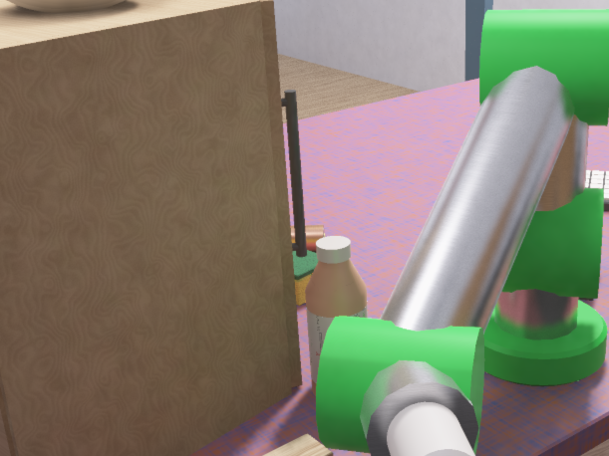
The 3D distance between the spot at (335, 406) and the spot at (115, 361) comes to 7 inches.
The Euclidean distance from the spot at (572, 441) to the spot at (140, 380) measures 14 inches.
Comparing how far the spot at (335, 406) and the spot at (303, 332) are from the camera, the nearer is the spot at (335, 406).
